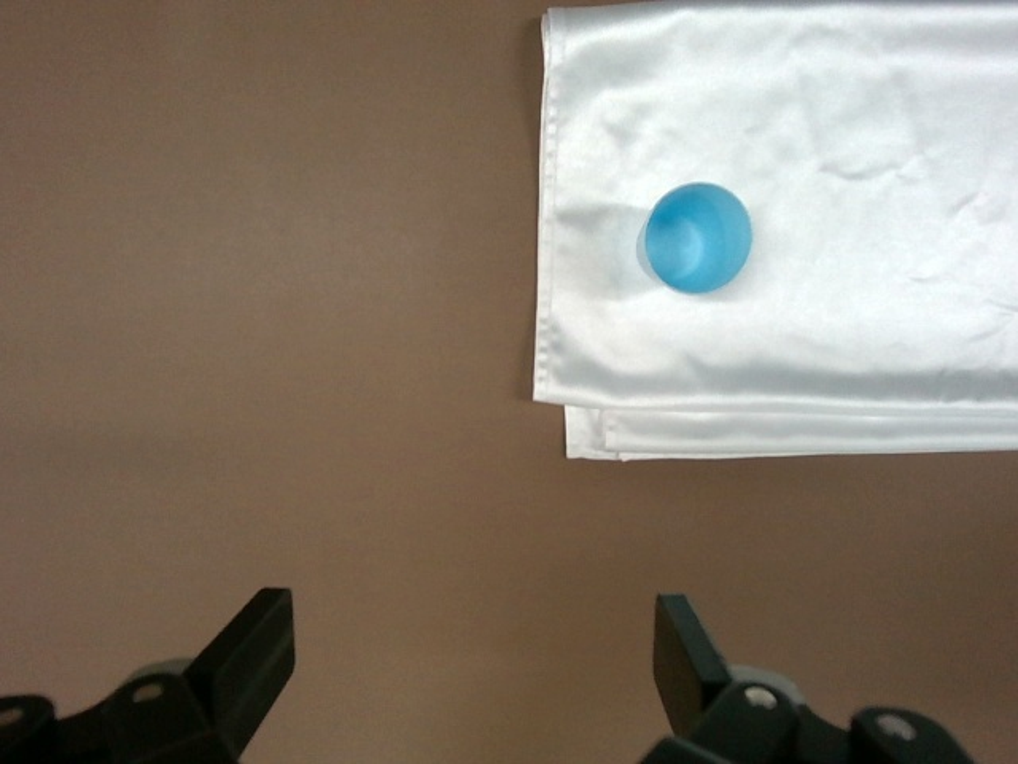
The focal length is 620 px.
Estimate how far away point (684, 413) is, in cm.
51.4
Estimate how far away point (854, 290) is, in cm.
50.3
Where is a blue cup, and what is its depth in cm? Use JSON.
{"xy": [697, 237], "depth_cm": 49.9}
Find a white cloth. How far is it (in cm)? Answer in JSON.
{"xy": [856, 123], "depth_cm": 48.5}
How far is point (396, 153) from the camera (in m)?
0.497
